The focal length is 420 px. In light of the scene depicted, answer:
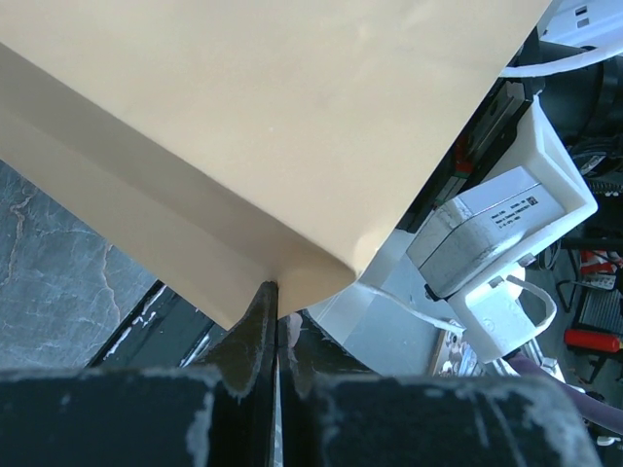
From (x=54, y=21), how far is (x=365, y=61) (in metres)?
0.093

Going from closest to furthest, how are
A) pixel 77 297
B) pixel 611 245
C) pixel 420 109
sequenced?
pixel 420 109
pixel 77 297
pixel 611 245

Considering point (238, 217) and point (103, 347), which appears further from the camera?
point (103, 347)

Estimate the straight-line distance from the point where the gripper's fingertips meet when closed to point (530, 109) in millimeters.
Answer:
118

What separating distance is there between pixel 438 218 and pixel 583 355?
4504 millimetres

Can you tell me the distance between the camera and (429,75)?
0.442ft

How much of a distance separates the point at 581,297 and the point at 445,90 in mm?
4387

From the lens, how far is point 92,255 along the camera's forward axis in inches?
11.92

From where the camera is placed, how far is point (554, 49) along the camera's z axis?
19.4 centimetres

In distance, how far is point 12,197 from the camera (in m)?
0.265

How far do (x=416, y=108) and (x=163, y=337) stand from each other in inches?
11.50

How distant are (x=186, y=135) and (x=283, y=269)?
0.047 metres

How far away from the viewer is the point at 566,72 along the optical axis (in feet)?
0.622

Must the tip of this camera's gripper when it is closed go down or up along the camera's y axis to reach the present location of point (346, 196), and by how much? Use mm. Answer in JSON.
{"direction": "up", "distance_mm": 29}

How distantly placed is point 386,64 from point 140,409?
0.416ft

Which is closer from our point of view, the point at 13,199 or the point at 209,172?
the point at 209,172

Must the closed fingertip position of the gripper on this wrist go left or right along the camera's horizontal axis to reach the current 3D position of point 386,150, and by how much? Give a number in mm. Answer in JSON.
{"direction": "right", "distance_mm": 34}

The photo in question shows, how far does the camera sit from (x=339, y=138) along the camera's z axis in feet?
0.398

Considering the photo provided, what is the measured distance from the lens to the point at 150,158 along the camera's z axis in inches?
4.72

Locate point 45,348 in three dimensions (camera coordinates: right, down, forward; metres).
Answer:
(-0.188, 0.081, 0.282)

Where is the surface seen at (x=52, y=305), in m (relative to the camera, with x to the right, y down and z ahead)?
(-0.184, 0.051, 0.284)

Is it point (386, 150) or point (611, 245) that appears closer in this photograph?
point (386, 150)

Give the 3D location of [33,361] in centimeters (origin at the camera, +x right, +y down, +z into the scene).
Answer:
(-19.3, 8.9, 27.7)

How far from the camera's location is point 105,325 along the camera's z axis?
311 millimetres

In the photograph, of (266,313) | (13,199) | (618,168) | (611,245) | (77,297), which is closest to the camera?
(266,313)

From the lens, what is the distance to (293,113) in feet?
0.397

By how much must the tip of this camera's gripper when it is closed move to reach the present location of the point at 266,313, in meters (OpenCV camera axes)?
(0.001, 0.001, -0.043)
